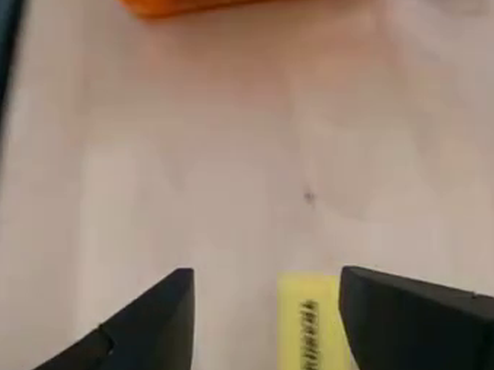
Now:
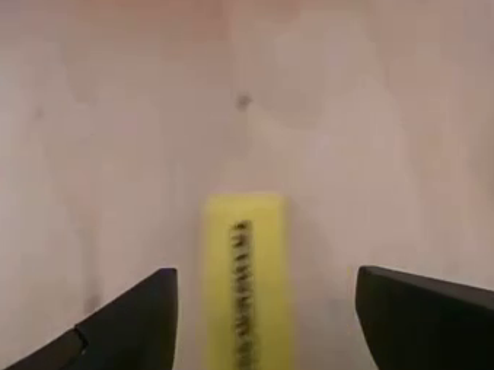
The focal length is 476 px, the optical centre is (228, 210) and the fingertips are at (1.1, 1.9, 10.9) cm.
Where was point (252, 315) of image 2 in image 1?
out of view
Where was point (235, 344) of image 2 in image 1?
out of view
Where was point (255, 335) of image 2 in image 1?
out of view
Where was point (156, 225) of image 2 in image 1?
[239, 297]
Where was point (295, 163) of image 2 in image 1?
[351, 249]
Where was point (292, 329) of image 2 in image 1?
out of view
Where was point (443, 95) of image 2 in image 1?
[479, 194]
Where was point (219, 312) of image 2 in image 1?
out of view
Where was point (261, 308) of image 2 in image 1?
out of view
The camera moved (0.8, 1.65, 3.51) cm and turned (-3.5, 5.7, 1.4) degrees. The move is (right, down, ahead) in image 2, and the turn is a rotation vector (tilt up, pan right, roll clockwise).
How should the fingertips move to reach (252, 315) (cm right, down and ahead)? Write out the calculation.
Match in image 1: out of view, so can't triangulate
Depth ≈ 11.6 cm
Right of the camera = (x - centre x) · depth / focal length = (252 - 228) · 11.6 / 476 = 0.6 cm
Down from the camera = (y - centre y) · depth / focal length = (315 - 210) · 11.6 / 476 = 2.6 cm
Offset = (right, down, depth) - fingertips = (0.6, 2.6, 11.6) - (1.1, 1.9, 10.9) = (-0.5, 0.7, 0.7) cm
Would the fingertips close on that exact spot? yes
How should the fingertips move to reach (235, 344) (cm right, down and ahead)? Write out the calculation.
Match in image 1: out of view, so can't triangulate
Depth ≈ 11.5 cm
Right of the camera = (x - centre x) · depth / focal length = (235 - 228) · 11.5 / 476 = 0.2 cm
Down from the camera = (y - centre y) · depth / focal length = (344 - 210) · 11.5 / 476 = 3.2 cm
Offset = (right, down, depth) - fingertips = (0.2, 3.2, 11.5) - (1.1, 1.9, 10.9) = (-0.9, 1.3, 0.6) cm
Would the fingertips close on that exact spot? maybe
